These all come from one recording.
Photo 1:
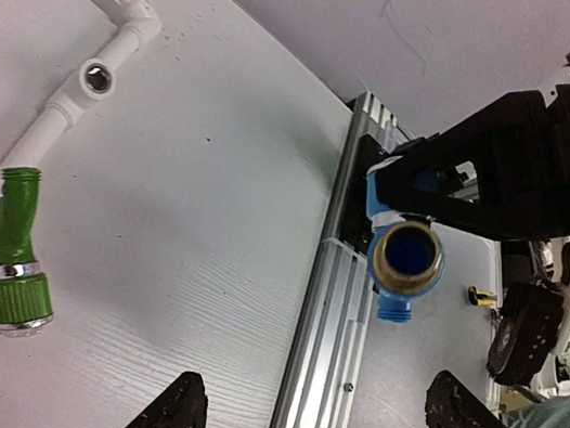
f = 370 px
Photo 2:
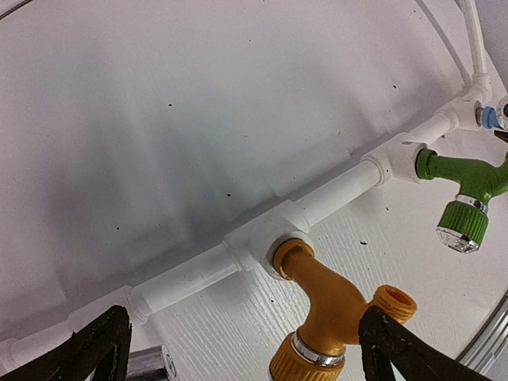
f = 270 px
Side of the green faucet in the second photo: right.
